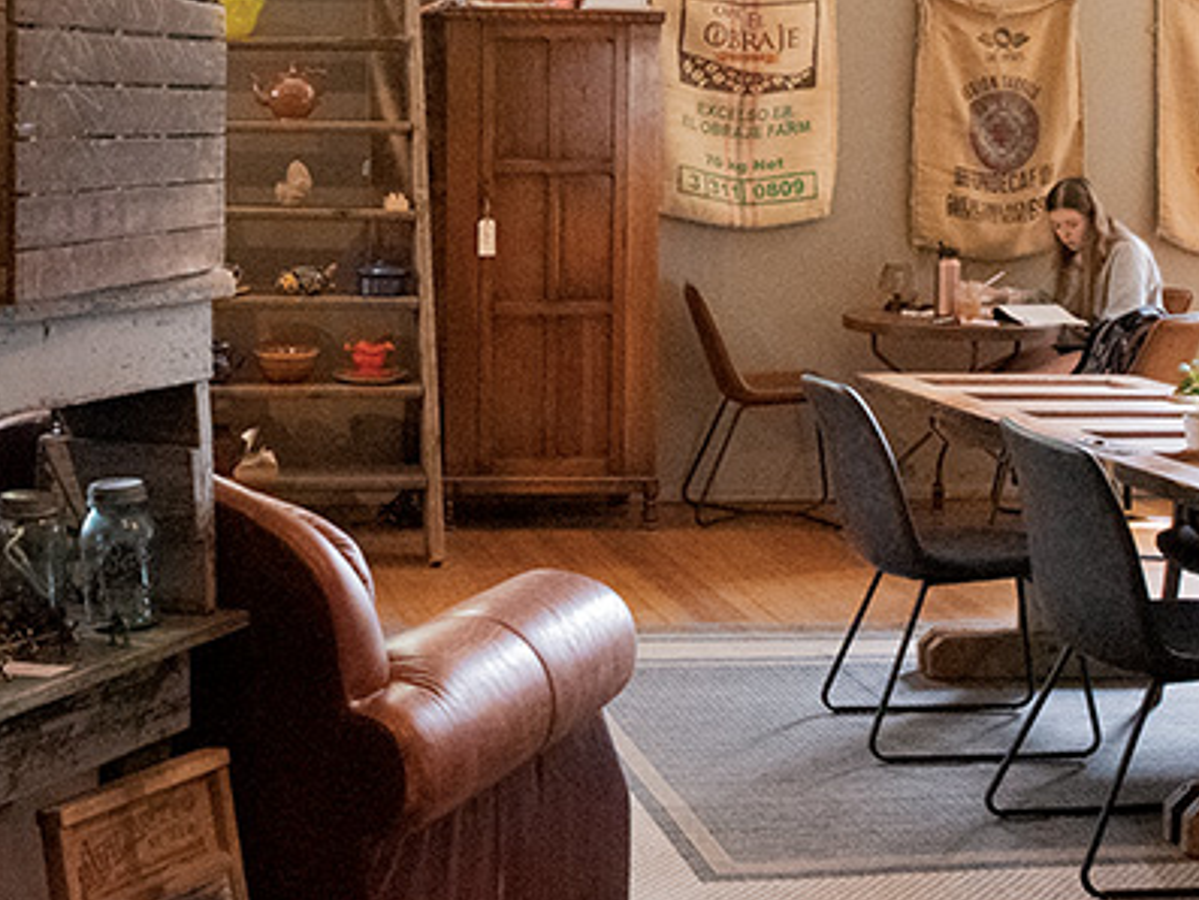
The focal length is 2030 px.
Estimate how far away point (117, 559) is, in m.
2.621
